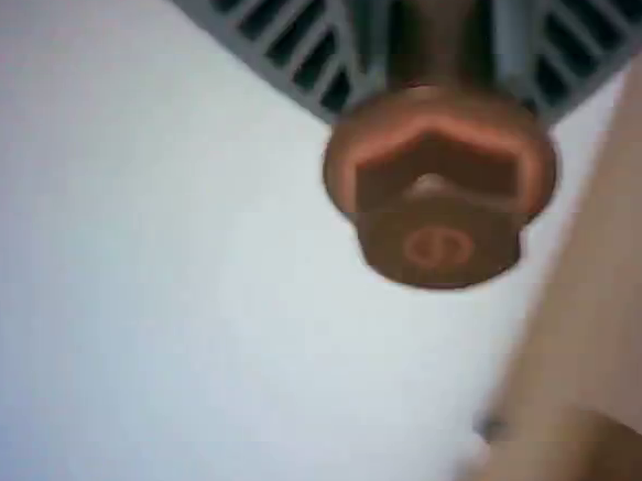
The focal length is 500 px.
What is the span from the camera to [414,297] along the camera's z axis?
0.779ft

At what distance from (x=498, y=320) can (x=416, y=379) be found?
0.051 meters

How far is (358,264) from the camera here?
241 mm

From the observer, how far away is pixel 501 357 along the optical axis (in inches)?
9.12

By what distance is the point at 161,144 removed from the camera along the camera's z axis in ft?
0.828

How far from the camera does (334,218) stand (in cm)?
23.7

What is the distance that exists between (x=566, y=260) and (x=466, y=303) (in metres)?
0.046

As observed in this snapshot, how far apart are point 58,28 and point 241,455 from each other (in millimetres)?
258

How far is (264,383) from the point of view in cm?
27.7

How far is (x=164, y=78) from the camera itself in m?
0.246

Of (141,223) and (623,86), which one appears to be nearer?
(623,86)

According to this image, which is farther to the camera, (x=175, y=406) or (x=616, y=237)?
(x=175, y=406)

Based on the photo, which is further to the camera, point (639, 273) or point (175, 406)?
point (175, 406)

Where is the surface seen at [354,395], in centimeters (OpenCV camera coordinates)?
(1.7, 8.2, 26.2)

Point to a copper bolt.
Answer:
(441,197)

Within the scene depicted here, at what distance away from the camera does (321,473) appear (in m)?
0.282

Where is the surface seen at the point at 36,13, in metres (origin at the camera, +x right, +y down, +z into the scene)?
(-0.149, -0.119, 0.261)

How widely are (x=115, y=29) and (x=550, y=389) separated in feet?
0.885
